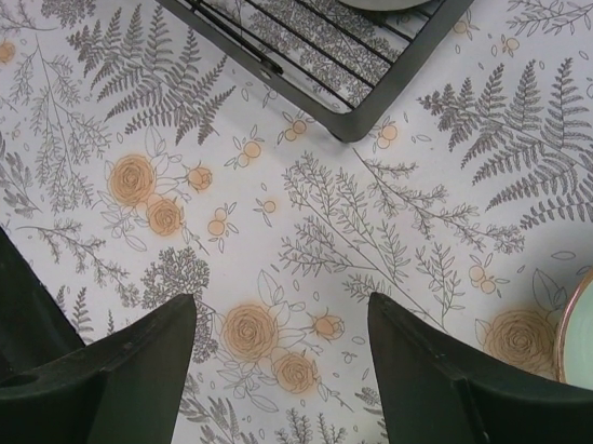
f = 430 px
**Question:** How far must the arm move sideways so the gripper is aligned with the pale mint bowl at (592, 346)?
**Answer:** right by 16.5cm

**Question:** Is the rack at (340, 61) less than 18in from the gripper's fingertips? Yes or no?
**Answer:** yes

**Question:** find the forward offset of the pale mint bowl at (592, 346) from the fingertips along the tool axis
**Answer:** 2.3cm

